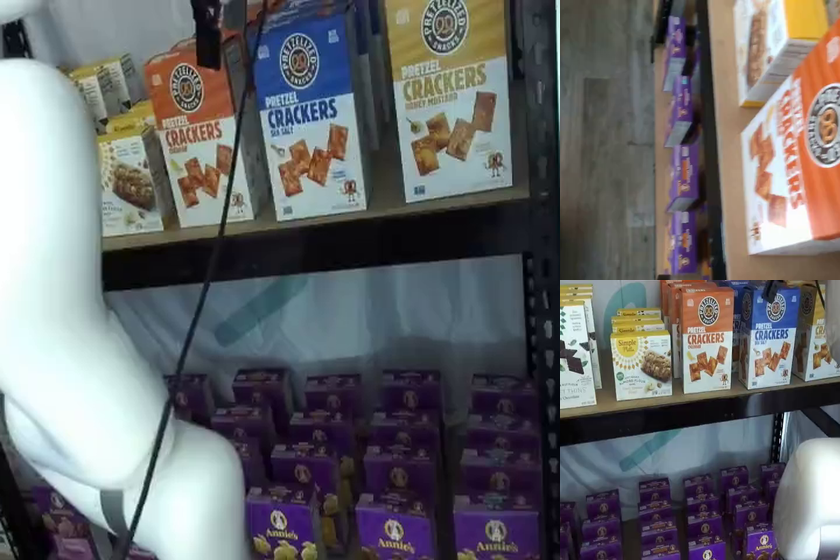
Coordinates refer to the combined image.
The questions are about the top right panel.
- Camera distance of point (621, 30)? Give it in cm. Reply in plain English.
- 130.6cm or so.
- Relative to the camera, is the glossy orange cardboard box located at (817, 151) nearer than point (575, 55)?
- Yes
- Between the tan wooden top shelf located at (732, 146) and point (621, 133), which is nearer the lens? Reply in plain English.
- It looks like the tan wooden top shelf located at (732, 146) is nearer.
- For point (560, 217) and point (743, 115), how much farther from the camera is the first? Give it in cm. Reply in plain English.
- Close to 57.9cm.
- Report the depth value at point (824, 32). Give it in cm. Reply in plain English.
- It's about 31.8cm away.
- How far into the scene is point (746, 204), counting from the camera? Give it in cm. Reply in plain English.
- About 38.1cm.
